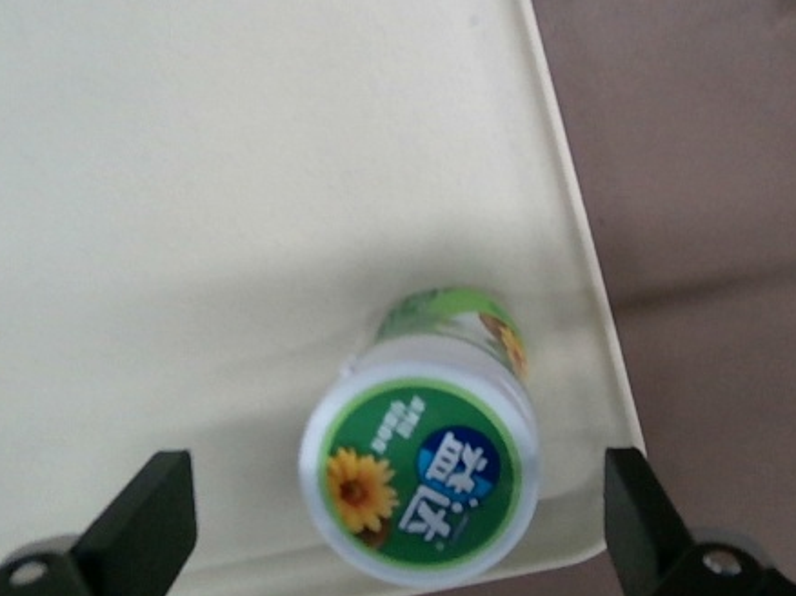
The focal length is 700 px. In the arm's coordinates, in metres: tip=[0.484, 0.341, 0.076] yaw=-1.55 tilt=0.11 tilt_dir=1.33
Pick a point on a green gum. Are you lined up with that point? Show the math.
Green gum: pixel (420, 475)
Spot straight below the gripper: (410, 445)
Error right in the picture ~ 0.002 m
Error up in the picture ~ -0.007 m
Picture right, in the arm's axes = (cos(yaw), sin(yaw)) = (cos(-1.55), sin(-1.55)) = (0.021, -1.000)
Picture up, in the arm's axes = (-sin(yaw), cos(yaw)) = (1.000, 0.021)
Move = error right * picture right + error up * picture up = 0.002 * (0.021, -1.000) + (-0.007) * (1.000, 0.021) = (-0.007, -0.002) m
Goal = tip + move = (0.484, 0.341) + (-0.007, -0.002) = (0.477, 0.339) m
Length of the move = sqrt((-0.007)**2 + (-0.002)**2) = 0.007 m
Lined up (within 0.02 m)? 0.007 < 0.02, so yes
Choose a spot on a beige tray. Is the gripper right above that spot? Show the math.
Beige tray: pixel (133, 142)
Spot straight below the gripper: (410, 445)
Error right in the picture ~ -0.107 m
Error up in the picture ~ 0.072 m
Picture right, in the arm's axes = (cos(yaw), sin(yaw)) = (cos(-1.55), sin(-1.55)) = (0.021, -1.000)
Picture up, in the arm's axes = (-sin(yaw), cos(yaw)) = (1.000, 0.021)
Move = error right * picture right + error up * picture up = -0.107 * (0.021, -1.000) + 0.072 * (1.000, 0.021) = (0.070, 0.109) m
Goal = tip + move = (0.484, 0.341) + (0.070, 0.109) = (0.554, 0.450) m
Length of the move = sqrt(0.070**2 + 0.109**2) = 0.130 m
Lined up (within 0.02 m)? 0.130 >= 0.02, so no
